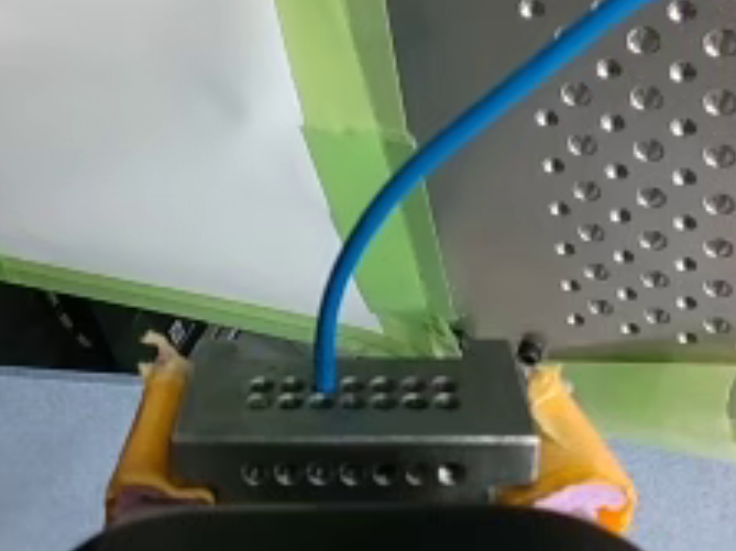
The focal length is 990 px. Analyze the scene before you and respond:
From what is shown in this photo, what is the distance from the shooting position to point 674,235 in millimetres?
327

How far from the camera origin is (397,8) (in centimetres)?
29.8

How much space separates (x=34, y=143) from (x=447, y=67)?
0.230 metres

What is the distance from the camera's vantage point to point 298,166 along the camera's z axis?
0.375 meters

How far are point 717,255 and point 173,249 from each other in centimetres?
24.8

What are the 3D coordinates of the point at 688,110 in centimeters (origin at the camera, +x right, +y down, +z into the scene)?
(9.1, -4.7, 28.7)

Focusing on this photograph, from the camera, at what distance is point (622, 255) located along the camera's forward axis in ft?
1.141

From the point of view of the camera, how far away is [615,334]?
0.378 meters

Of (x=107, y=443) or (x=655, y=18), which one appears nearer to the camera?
(x=655, y=18)

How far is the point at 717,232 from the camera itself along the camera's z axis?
1.046ft

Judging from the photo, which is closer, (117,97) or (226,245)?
(117,97)

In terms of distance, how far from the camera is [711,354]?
36.5cm

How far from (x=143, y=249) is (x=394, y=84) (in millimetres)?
201

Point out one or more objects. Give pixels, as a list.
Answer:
- blue cable (556, 64)

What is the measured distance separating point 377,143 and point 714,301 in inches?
5.00

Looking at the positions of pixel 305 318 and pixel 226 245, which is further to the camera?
pixel 305 318

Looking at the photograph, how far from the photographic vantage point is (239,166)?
0.392 meters

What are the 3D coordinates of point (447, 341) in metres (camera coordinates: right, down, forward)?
(0.033, 0.028, 0.422)
